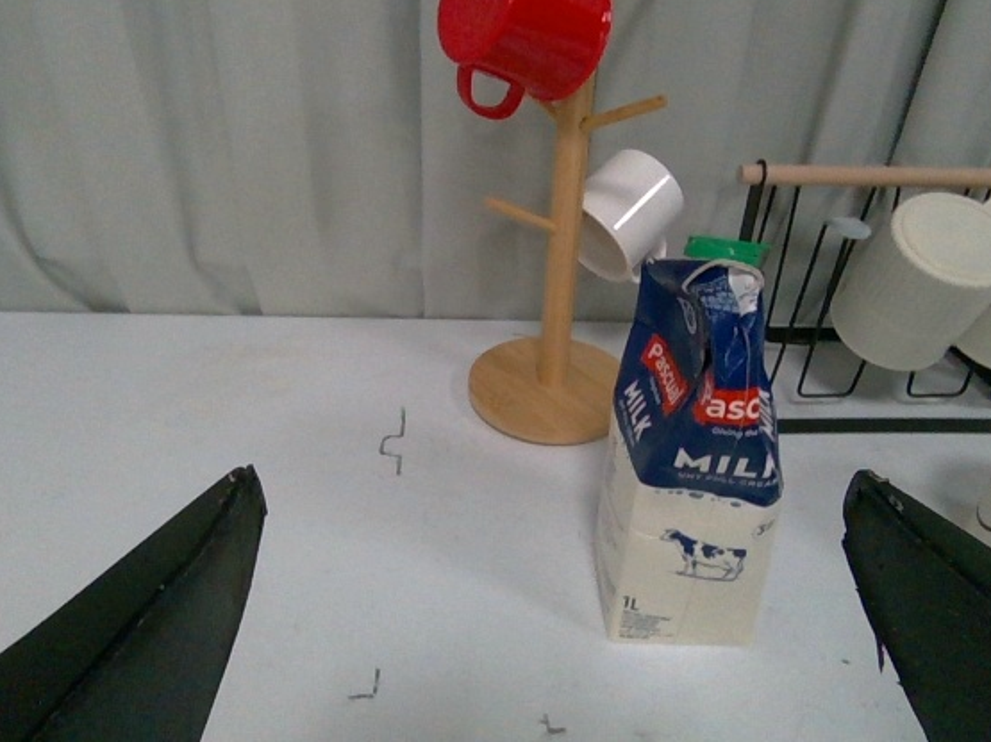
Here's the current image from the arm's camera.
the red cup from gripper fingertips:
30.5 cm
